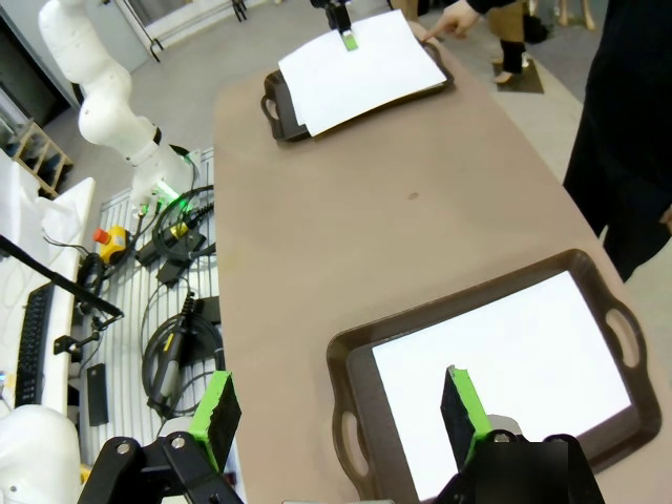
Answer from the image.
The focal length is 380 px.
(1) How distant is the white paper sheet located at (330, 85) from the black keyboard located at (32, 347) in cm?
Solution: roughly 101.7 cm
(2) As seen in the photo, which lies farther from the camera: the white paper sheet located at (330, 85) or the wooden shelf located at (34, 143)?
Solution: the wooden shelf
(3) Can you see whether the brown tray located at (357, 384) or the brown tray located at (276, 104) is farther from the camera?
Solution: the brown tray located at (276, 104)
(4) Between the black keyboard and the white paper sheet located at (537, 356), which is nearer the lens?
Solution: the white paper sheet
